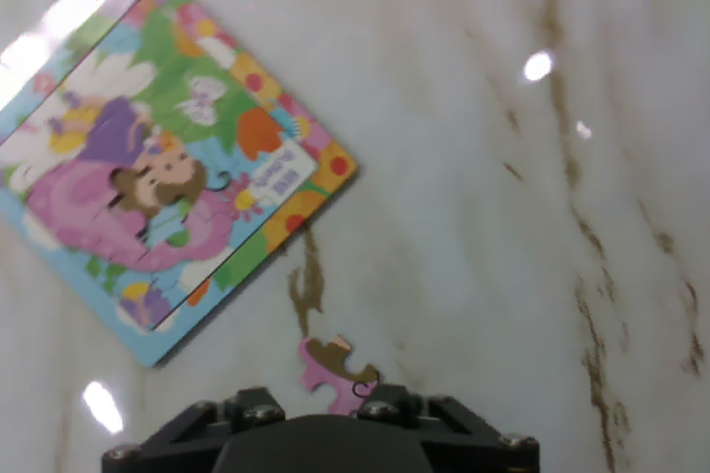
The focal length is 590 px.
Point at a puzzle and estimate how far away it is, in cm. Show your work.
Location: (153, 162)
Endpoints: (53, 59), (254, 267)
Size in pixels = √((254 − 53)² + (267 − 59)²) = 289 px
Actual size ≈ 14.7 cm
Distance = focal length × actual size ÷ size in pixels = 590 × 14.7 ÷ 289 = 30.0 cm
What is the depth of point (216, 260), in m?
0.295
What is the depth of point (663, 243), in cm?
28.2
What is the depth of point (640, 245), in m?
0.283
